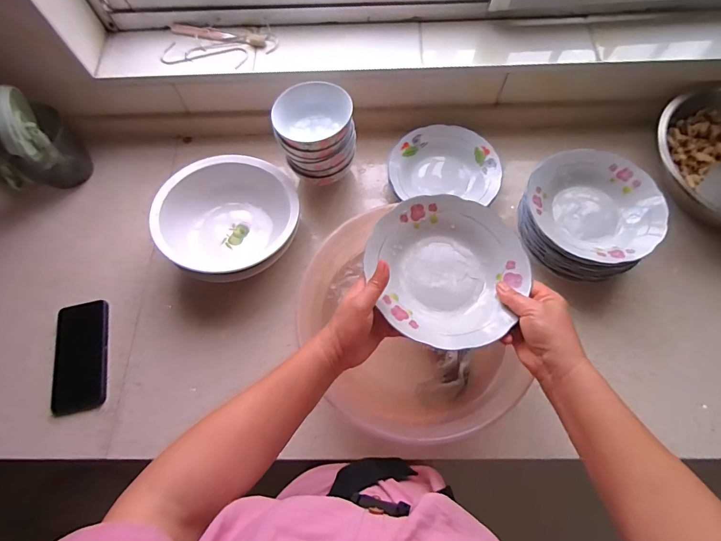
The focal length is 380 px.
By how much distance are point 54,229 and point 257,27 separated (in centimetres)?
53.4

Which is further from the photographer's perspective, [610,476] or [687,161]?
[687,161]

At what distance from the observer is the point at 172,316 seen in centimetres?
63.8

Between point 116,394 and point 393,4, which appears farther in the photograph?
point 393,4

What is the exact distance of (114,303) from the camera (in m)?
0.646

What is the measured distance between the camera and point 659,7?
2.160 feet

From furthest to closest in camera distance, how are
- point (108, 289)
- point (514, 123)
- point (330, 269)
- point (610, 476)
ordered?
1. point (514, 123)
2. point (108, 289)
3. point (330, 269)
4. point (610, 476)

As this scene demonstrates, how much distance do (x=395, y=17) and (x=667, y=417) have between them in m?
0.787

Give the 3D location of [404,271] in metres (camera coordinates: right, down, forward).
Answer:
(0.055, 0.001, 0.473)

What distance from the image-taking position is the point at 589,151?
0.601 metres

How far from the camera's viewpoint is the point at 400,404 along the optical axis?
50.4cm

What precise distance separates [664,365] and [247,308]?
66.9 centimetres

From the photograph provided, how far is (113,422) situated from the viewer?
1.882 ft

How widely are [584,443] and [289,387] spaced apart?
286 mm

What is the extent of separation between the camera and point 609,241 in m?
0.568

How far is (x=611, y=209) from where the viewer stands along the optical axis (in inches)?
23.00

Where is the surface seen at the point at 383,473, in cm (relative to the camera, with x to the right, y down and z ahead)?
(2.6, 23.3, 43.2)

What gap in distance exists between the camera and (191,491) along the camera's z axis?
320 millimetres

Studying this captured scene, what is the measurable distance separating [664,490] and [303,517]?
0.942 ft

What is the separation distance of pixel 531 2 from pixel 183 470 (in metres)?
0.860

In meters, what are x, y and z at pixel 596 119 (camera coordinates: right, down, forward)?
(0.448, -0.287, 0.717)

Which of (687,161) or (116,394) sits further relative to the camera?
(687,161)

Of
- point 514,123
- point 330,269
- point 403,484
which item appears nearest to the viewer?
point 403,484
